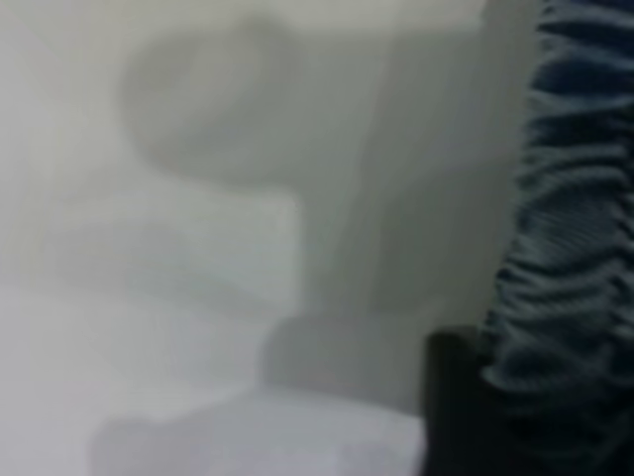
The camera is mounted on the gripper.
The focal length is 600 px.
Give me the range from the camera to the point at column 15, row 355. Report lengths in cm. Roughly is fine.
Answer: ~12 cm.
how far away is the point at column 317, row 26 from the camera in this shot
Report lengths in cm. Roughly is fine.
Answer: ~11 cm.
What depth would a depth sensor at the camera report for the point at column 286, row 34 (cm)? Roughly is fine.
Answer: ~11 cm.
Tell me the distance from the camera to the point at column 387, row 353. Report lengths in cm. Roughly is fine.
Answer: ~12 cm.
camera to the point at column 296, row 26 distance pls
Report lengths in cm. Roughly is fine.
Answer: ~11 cm.
